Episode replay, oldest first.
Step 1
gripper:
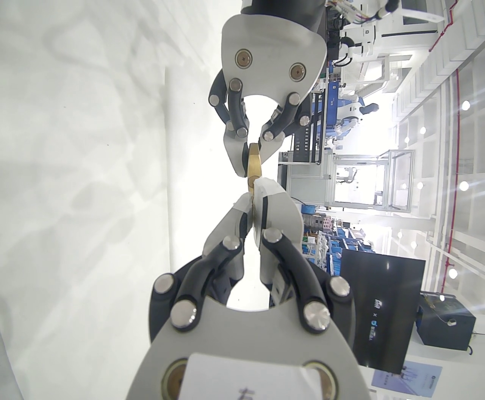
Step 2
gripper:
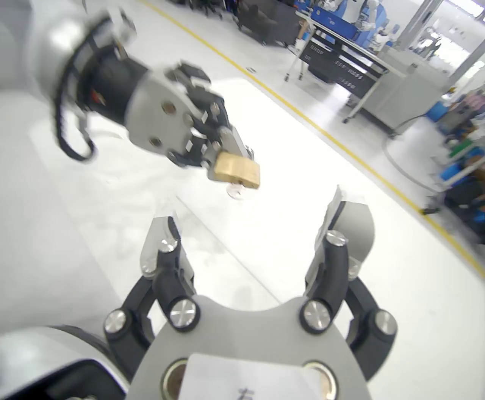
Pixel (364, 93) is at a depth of 2.16 m.
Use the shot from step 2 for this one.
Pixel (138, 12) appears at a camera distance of 2.57 m.
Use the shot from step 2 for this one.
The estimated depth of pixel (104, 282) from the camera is 0.22 m.
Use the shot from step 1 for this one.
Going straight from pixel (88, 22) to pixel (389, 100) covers 7.28 m.
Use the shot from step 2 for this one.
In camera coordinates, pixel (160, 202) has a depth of 0.30 m.
